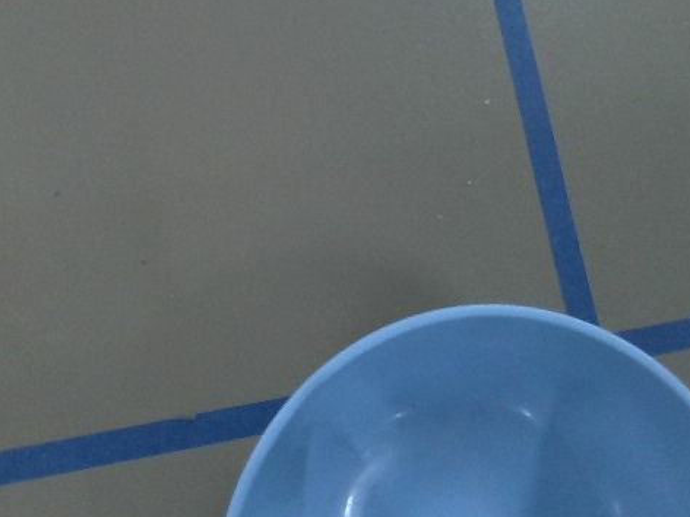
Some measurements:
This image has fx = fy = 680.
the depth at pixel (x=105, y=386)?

21.3 centimetres

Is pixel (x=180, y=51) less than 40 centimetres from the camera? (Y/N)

Y

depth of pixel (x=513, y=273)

23.2 centimetres

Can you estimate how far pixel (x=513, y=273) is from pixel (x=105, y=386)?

13.8 centimetres

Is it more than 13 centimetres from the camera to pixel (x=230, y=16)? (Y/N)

Y

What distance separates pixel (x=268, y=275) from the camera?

22.3 centimetres

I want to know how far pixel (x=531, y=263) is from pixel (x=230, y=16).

13.5 centimetres

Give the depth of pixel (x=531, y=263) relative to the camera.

23.3 centimetres

